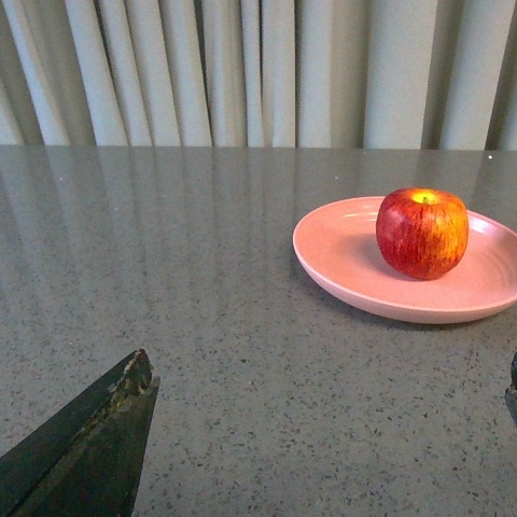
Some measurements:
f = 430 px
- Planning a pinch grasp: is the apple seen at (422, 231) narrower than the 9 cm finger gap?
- yes
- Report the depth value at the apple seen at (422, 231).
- 30.9 cm
